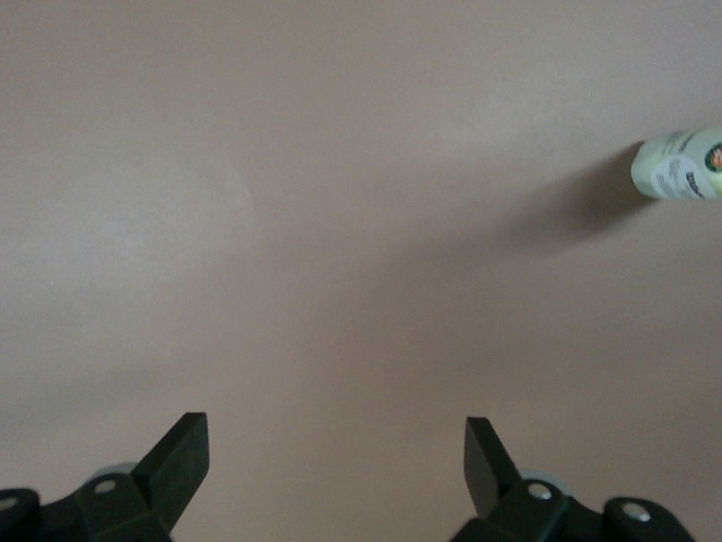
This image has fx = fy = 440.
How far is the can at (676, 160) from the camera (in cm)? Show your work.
Physical size ≈ 7.0 cm
Edges: (676, 132), (676, 199)
Apparent size = 199 - 132 = 67 px
Distance from the camera = focal length * physical size / apparent size = 440 * 7.0 / 67 = 46.0 cm
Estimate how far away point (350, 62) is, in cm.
45.6
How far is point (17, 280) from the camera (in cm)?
45.4
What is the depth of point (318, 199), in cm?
47.6
